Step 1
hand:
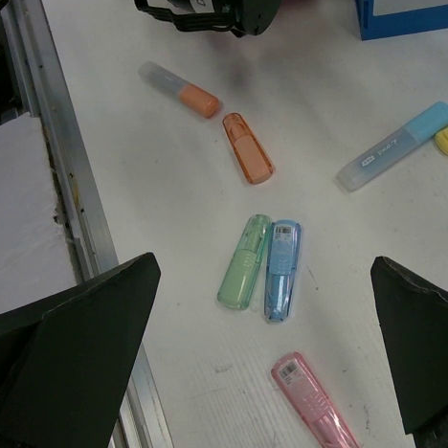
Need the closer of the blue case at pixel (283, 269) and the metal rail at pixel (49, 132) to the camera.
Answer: That's the blue case.
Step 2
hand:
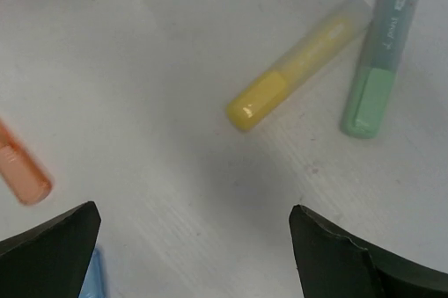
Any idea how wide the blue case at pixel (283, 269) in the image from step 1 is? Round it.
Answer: Best guess: 1 inch.
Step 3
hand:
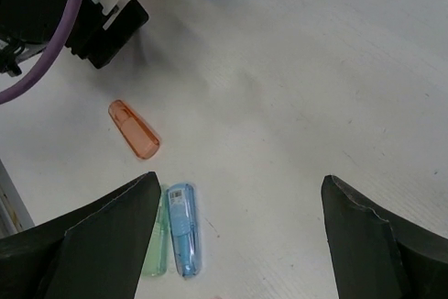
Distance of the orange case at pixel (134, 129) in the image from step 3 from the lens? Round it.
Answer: Somewhere near 15 inches.
